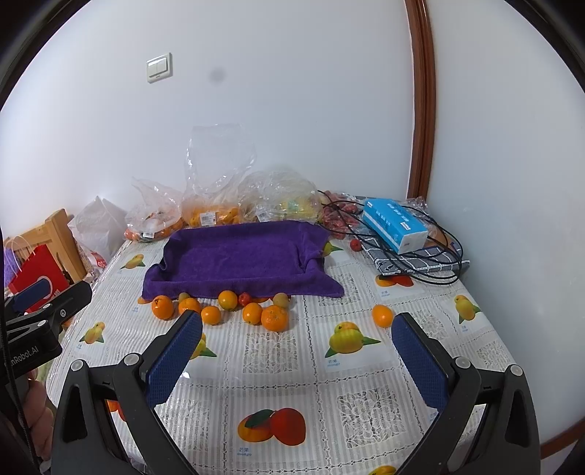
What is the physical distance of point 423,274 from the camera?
1.282 feet

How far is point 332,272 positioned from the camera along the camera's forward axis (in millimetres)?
444

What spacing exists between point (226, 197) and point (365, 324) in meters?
0.452

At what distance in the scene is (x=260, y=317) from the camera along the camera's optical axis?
0.337m

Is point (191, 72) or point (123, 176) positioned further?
point (123, 176)

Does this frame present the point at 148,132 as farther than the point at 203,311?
Yes

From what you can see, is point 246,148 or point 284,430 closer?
point 284,430

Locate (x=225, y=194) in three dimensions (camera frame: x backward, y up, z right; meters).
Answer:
(-0.550, 0.140, -0.185)

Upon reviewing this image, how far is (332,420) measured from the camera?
0.214 meters

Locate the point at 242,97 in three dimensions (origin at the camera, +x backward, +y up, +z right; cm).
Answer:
(-52.2, 43.0, -15.4)

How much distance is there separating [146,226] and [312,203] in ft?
1.527

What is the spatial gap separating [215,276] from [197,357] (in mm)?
188

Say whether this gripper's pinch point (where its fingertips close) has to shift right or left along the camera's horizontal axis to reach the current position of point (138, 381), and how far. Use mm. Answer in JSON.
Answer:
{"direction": "left", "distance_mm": 55}

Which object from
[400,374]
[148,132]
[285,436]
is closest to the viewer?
[285,436]

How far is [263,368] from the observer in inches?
10.90

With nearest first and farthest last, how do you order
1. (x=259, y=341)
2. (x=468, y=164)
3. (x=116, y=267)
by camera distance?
(x=259, y=341) → (x=468, y=164) → (x=116, y=267)

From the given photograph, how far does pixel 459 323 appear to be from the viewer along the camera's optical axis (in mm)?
304

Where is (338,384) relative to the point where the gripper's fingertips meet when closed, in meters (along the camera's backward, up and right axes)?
(-0.125, -0.142, 0.054)

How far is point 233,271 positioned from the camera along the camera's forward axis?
0.449 m

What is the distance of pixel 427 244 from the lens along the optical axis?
48.8 centimetres

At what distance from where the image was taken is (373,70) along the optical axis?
0.482 meters

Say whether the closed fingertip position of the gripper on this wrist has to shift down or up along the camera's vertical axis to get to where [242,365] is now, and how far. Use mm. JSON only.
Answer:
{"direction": "down", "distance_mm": 128}

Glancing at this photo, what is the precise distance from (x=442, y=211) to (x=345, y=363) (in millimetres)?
544

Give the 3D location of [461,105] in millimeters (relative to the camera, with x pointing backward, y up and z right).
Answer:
(-380, 377, 432)

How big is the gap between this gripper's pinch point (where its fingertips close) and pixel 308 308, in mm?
252

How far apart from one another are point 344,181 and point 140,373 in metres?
0.712

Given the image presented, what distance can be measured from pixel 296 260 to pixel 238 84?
51.7cm
